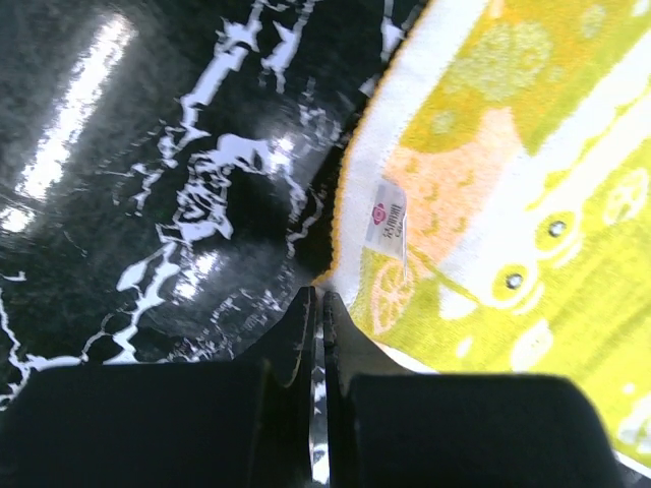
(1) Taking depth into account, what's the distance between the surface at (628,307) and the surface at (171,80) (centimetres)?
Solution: roughly 27.3 cm
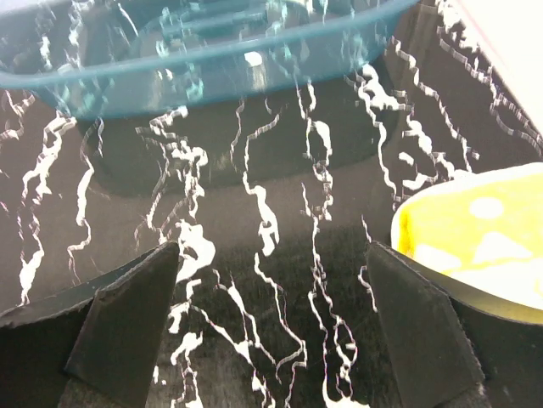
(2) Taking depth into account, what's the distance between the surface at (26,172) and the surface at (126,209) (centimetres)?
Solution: roughly 11.0 cm
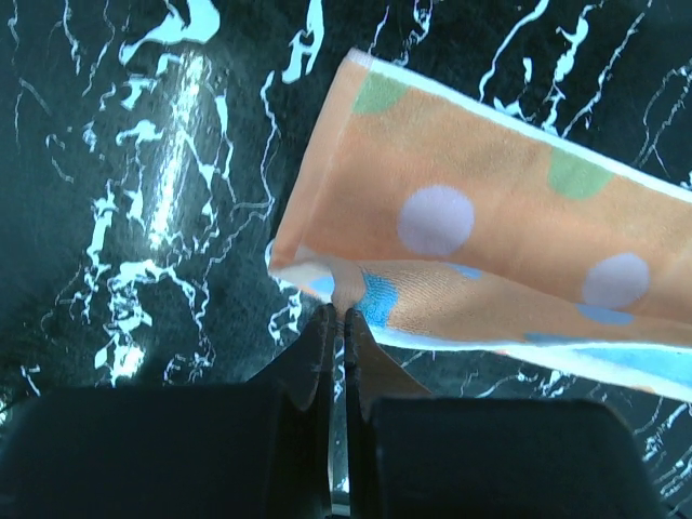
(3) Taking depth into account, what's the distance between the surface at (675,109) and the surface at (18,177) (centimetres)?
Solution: roughly 34.8 cm
